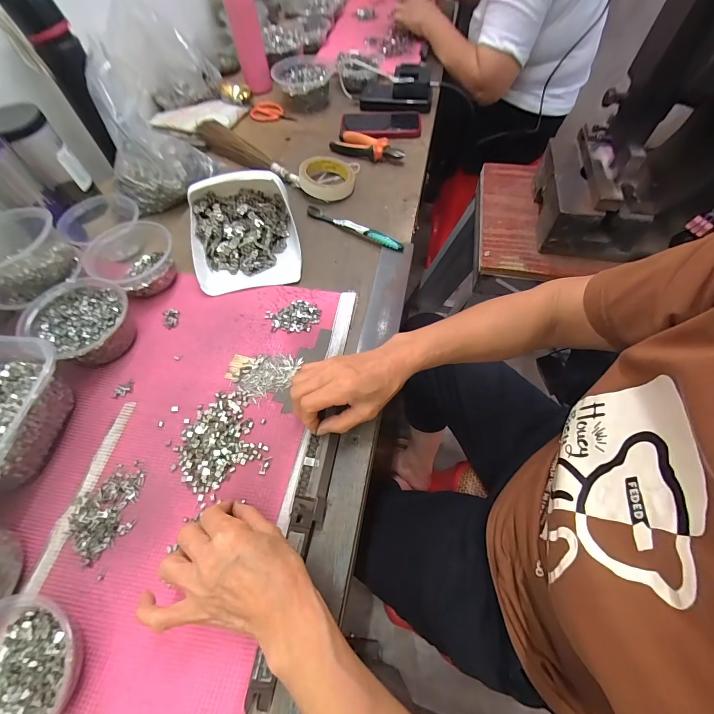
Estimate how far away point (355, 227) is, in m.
0.538
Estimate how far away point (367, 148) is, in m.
0.652
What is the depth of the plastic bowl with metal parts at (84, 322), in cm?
43.3
